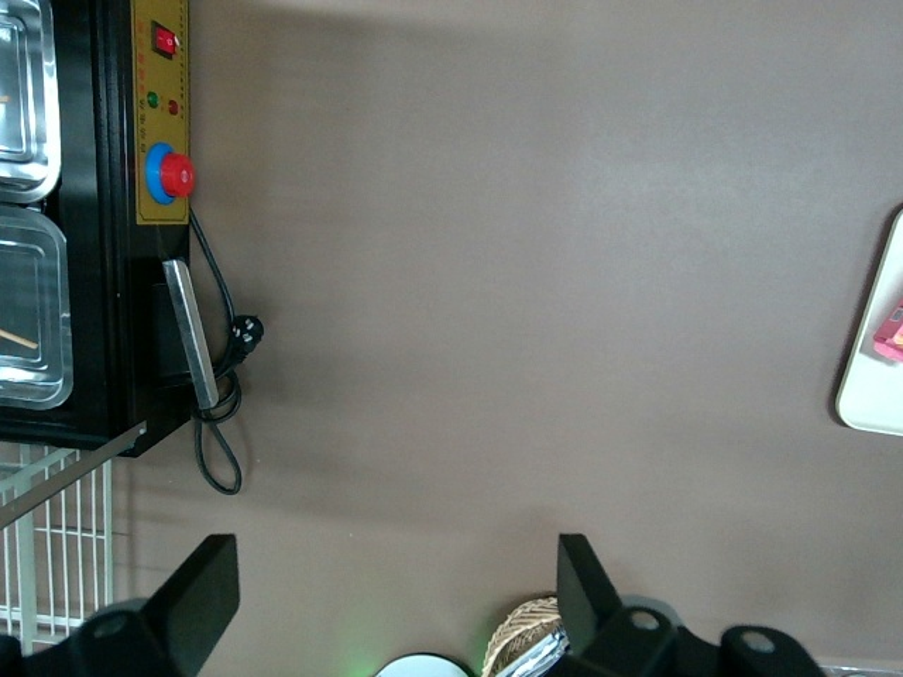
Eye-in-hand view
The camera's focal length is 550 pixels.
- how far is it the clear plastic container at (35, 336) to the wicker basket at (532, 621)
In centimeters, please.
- 59.5 centimetres
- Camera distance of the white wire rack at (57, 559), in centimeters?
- 70.0 centimetres
